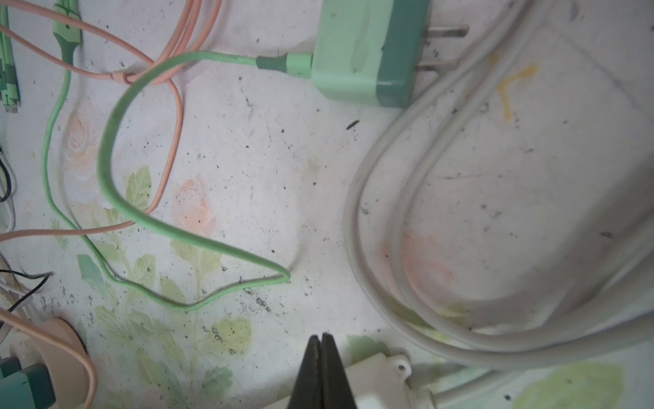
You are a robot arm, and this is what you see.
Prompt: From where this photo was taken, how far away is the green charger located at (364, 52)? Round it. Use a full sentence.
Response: From the viewpoint of this photo, the green charger located at (364, 52) is 9 cm away.

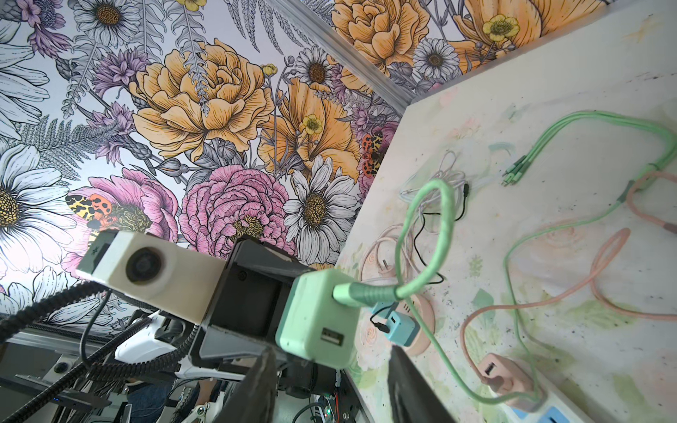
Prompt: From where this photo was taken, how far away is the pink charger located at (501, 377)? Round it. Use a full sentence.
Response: From the viewpoint of this photo, the pink charger located at (501, 377) is 22 cm away.

